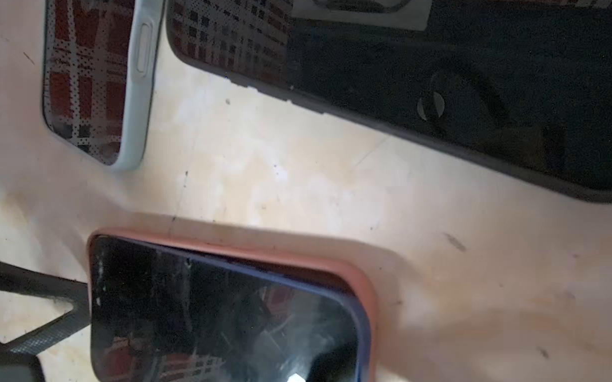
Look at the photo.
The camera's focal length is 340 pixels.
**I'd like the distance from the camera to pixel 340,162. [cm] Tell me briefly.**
In this image, the depth of pixel 340,162 is roughly 10.8 cm.

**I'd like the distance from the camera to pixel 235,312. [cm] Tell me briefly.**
In this image, the depth of pixel 235,312 is roughly 11.2 cm.

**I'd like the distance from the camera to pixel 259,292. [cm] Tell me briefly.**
In this image, the depth of pixel 259,292 is roughly 10.6 cm.

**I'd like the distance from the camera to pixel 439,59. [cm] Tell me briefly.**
In this image, the depth of pixel 439,59 is roughly 8.5 cm.

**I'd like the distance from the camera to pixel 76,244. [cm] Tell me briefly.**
In this image, the depth of pixel 76,244 is roughly 19.4 cm.

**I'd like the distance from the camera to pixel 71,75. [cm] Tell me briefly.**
In this image, the depth of pixel 71,75 is roughly 16.5 cm.

